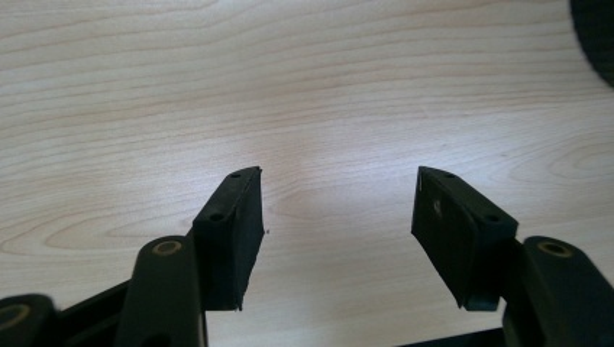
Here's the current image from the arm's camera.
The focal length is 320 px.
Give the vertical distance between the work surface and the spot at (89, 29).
0.0 inches
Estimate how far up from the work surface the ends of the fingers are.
3.8 inches
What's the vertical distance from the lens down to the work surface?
7.9 inches
